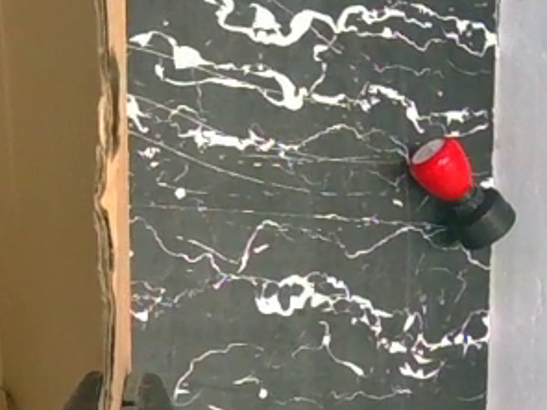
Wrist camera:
- Could you check which is nearer to the camera, the point at <200, 119> or the point at <8, 198>?
- the point at <8, 198>
- what depth is the point at <230, 353> at
- 488 millimeters
- Is the point at <152, 61> or is the point at <442, 0> the farther one from the camera?
- the point at <442, 0>
